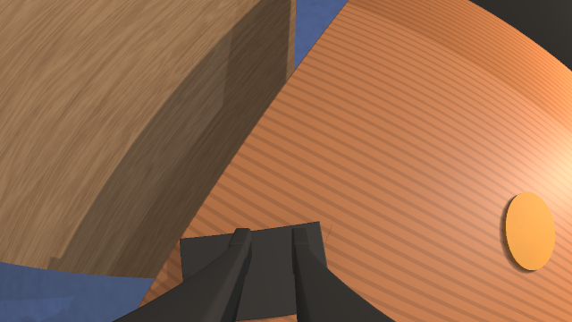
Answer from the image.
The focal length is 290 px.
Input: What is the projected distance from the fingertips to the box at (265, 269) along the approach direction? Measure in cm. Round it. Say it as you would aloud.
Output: seven centimetres
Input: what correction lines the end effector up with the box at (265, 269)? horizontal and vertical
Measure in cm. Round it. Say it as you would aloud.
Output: left by one centimetre, down by five centimetres
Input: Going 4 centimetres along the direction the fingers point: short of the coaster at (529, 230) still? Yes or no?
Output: yes
